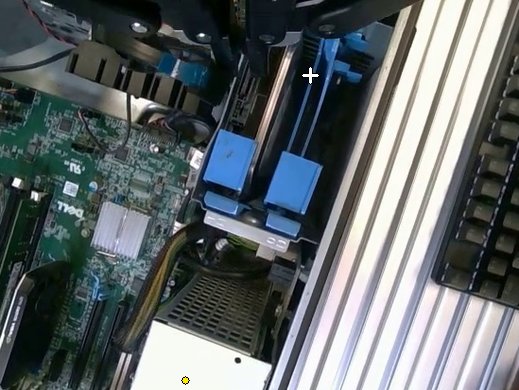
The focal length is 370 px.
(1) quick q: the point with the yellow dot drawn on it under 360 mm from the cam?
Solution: yes
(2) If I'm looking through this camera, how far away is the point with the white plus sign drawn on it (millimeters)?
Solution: 220
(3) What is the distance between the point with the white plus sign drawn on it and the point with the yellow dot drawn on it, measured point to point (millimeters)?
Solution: 179
